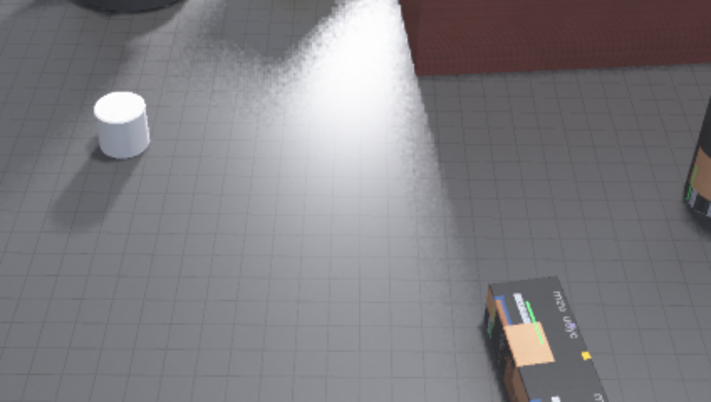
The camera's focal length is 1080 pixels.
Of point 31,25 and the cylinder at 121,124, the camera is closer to the cylinder at 121,124.
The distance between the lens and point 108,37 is 96.6 centimeters.
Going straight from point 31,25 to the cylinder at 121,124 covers 21.5 centimeters.
